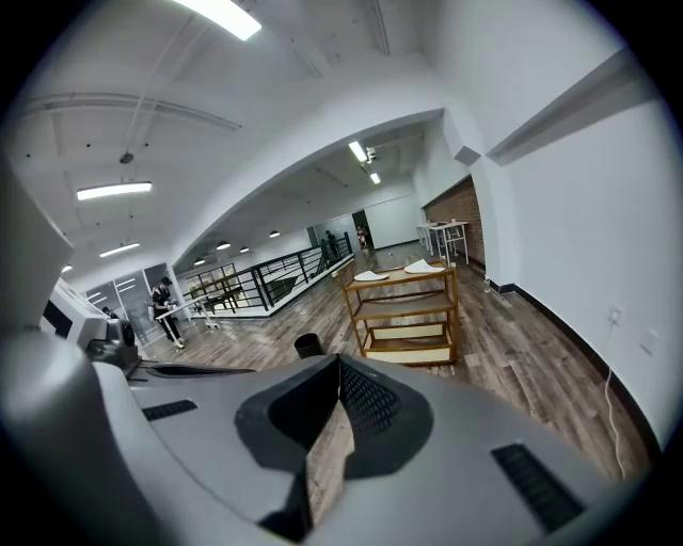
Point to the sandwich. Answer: I don't see any sandwich in this image.
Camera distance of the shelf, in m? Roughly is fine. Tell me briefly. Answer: 0.9 meters or so.
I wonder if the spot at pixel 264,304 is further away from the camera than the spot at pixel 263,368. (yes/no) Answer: Yes
